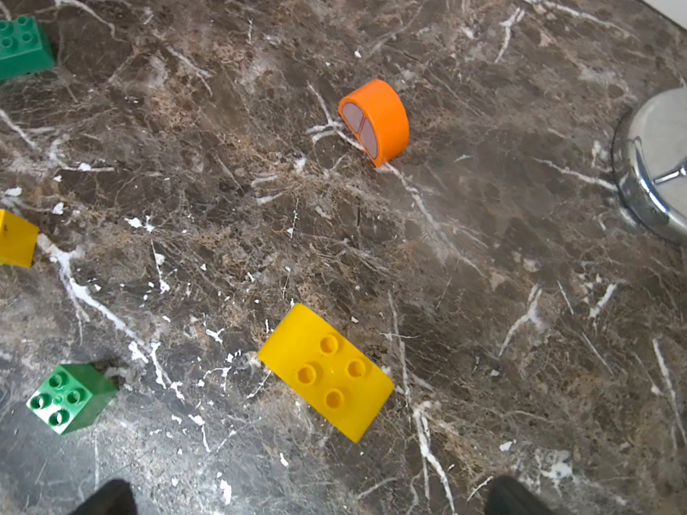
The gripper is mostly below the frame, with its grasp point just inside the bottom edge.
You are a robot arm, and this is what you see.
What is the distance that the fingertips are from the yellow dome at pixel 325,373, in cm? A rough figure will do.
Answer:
7
